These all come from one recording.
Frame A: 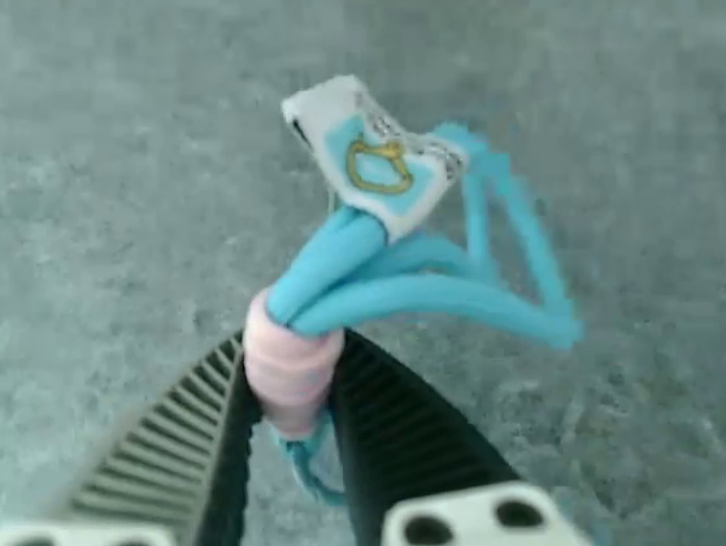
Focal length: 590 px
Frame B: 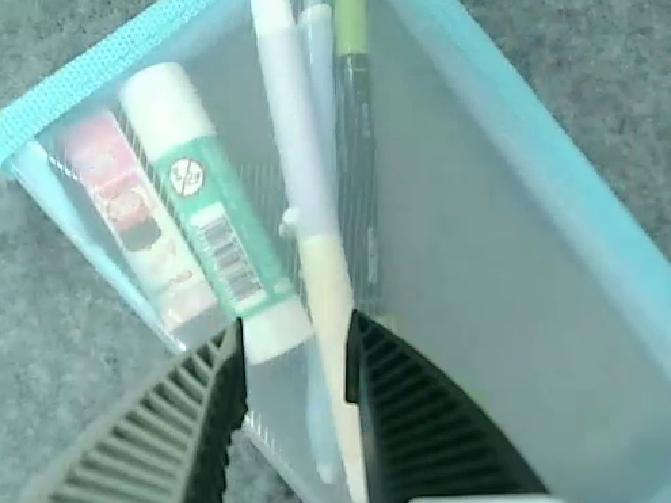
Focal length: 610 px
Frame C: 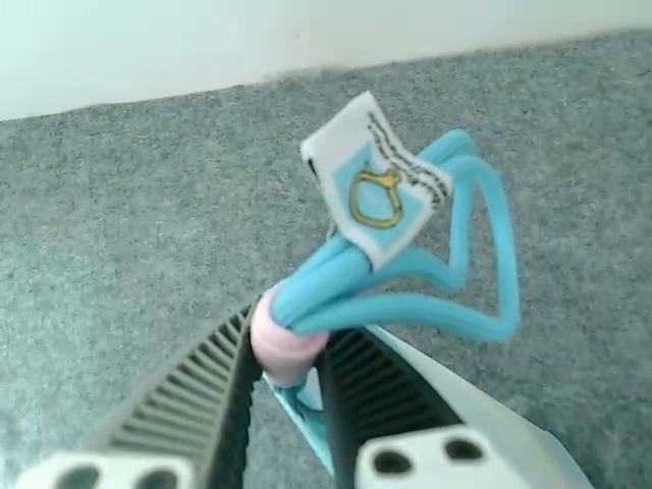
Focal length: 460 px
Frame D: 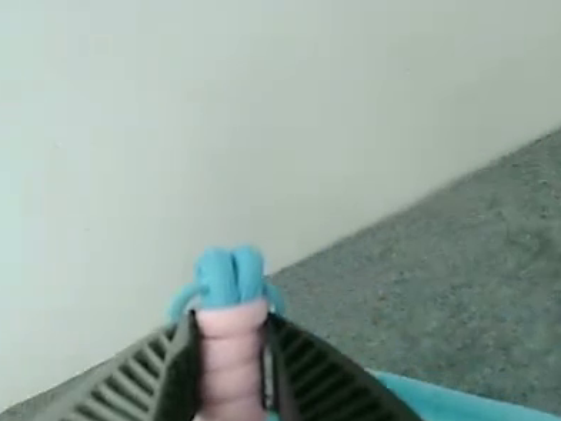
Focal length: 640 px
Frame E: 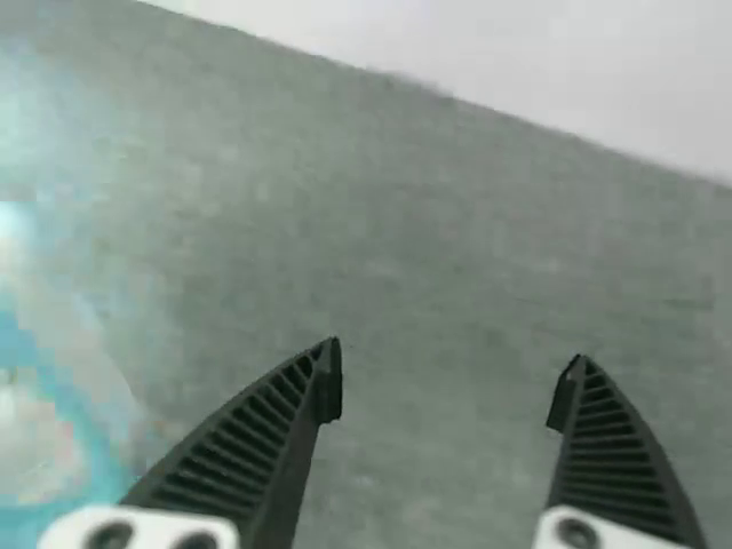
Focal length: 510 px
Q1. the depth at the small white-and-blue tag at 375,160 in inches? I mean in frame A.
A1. 3.7 in.

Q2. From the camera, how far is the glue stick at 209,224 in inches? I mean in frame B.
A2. 6.3 in.

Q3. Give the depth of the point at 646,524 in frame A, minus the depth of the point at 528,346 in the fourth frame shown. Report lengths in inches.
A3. -8.8 in.

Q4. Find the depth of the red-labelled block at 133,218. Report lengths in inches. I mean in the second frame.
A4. 6.2 in.

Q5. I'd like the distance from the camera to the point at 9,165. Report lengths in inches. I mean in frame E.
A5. 15.0 in.

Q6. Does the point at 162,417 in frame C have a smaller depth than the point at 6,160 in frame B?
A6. Yes.

